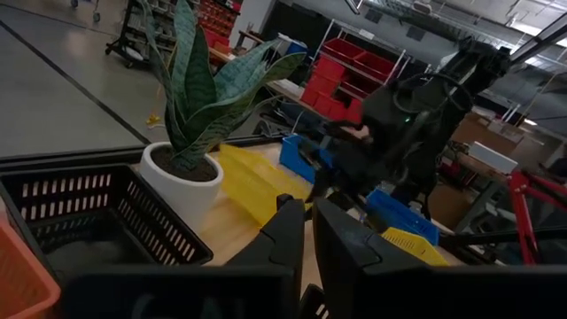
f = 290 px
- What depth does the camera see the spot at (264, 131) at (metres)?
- approx. 0.767 m
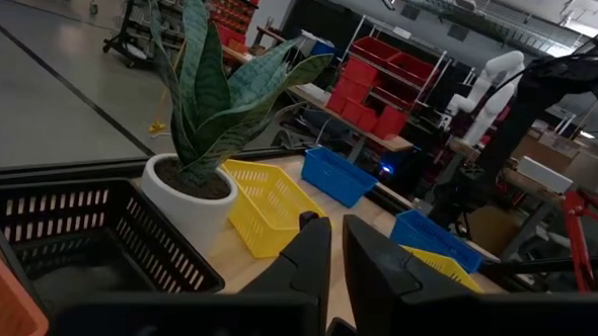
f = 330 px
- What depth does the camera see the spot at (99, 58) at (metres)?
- approx. 3.325 m
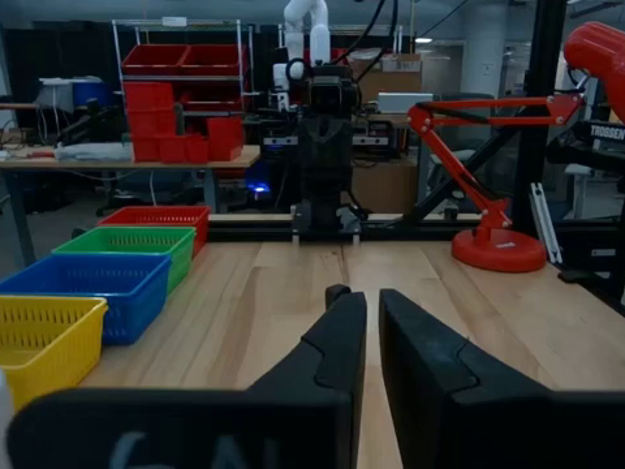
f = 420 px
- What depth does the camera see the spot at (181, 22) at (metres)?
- approx. 3.963 m
